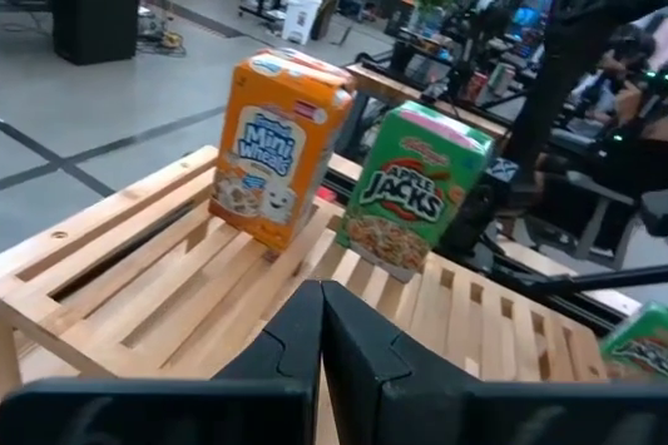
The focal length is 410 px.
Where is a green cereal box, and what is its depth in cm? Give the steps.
Position in the image: (430, 152)
Edges: (364, 167), (455, 213)
Size in pixels = √((455 - 364)² + (213 - 167)²) = 102 px
Actual size ≈ 7.3 cm
Depth = focal length × actual size / size in pixels = 410 × 7.3 / 102 = 29.3 cm
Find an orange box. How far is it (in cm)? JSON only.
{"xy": [288, 107], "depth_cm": 26.3}
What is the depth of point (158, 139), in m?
2.459
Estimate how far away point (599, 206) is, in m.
1.506
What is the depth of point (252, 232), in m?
0.320
